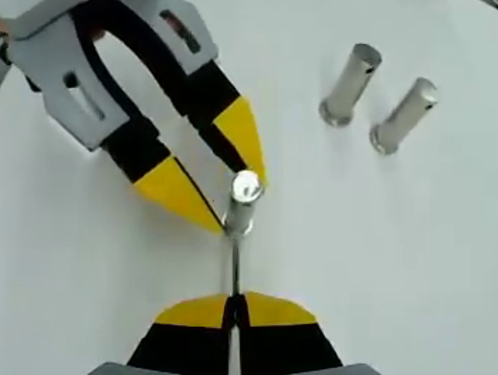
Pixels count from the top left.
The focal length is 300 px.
Based on this photo, what's the distance between the surface at (238, 205) and the surface at (7, 87)? Roughly is fine.

245 mm or so.

Based on this photo, what's the distance between the surface at (119, 36) and the surface at (468, 303)? Roughly is fine.

288 mm or so.

Based on this photo, what's the distance between the surface at (247, 287) and the surface at (216, 292)? Roughly is fine.

18 mm or so.

camera to the surface at (468, 303) longer than camera to the surface at (484, 201)? Return a boolean.

False

